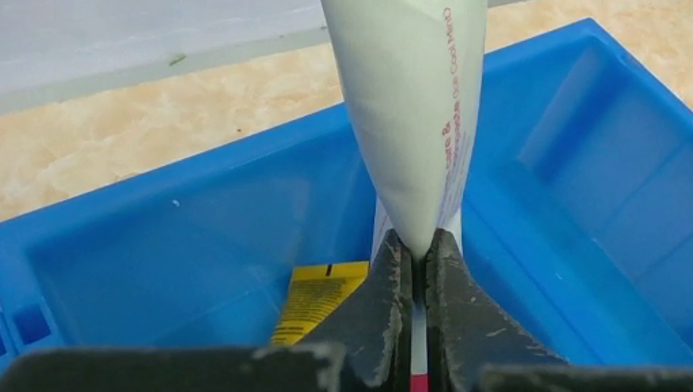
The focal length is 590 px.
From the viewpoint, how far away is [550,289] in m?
0.341

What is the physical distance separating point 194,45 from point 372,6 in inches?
14.14

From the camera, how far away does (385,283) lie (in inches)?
4.24

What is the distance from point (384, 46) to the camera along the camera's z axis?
3.76 inches

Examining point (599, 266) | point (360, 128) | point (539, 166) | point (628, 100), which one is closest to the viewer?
point (360, 128)

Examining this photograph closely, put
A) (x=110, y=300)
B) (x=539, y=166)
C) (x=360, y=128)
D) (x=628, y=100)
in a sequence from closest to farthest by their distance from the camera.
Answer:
1. (x=360, y=128)
2. (x=110, y=300)
3. (x=628, y=100)
4. (x=539, y=166)

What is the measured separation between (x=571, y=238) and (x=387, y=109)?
0.299m

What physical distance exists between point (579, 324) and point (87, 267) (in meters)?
0.255

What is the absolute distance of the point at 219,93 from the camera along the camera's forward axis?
1.278 feet

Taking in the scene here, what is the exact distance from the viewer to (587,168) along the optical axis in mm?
360

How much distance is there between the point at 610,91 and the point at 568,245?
101mm

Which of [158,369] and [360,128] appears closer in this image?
[158,369]

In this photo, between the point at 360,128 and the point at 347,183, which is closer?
the point at 360,128

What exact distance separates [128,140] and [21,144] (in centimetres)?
5.4

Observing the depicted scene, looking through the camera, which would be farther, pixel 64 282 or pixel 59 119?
pixel 59 119

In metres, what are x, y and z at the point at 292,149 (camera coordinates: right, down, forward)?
(-0.020, -0.018, 0.233)

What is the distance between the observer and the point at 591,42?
313 millimetres

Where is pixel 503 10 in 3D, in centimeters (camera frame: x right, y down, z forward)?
(13.8, -16.4, 49.9)

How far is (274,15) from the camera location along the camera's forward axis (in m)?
0.441

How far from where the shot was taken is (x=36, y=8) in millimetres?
358

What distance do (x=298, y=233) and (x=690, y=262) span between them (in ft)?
0.737

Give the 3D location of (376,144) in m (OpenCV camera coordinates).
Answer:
(0.006, -0.010, 0.110)

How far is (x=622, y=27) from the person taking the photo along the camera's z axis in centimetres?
51.9
